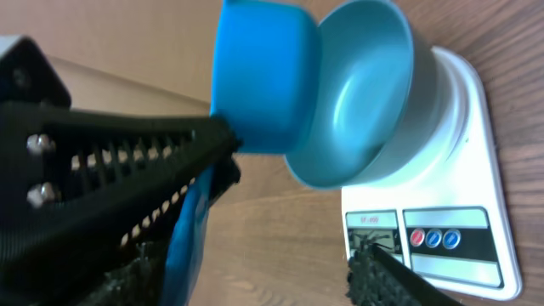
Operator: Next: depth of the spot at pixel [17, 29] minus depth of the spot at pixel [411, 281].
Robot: 22.2 inches
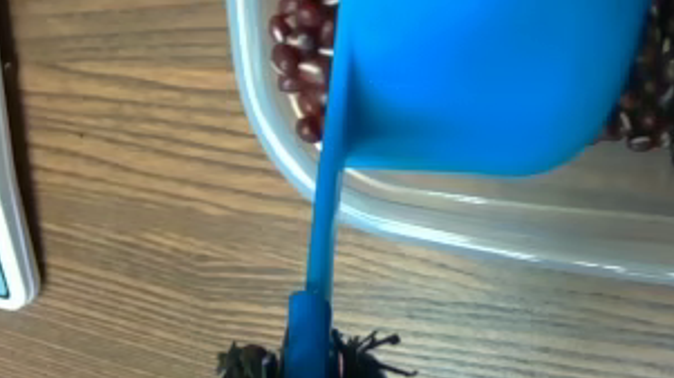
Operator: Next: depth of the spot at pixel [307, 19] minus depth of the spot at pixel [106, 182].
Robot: -5.2 inches
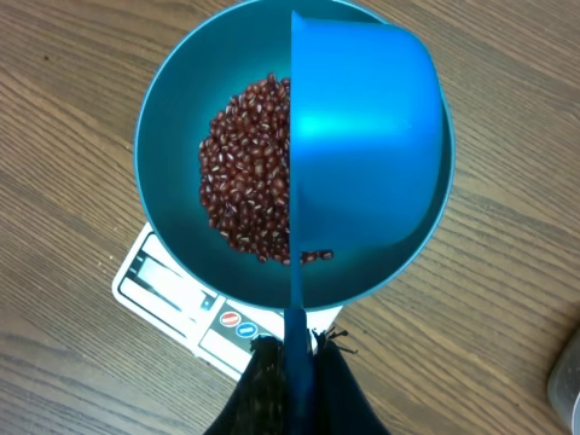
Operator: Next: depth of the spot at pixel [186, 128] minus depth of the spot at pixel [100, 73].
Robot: -2.7 inches
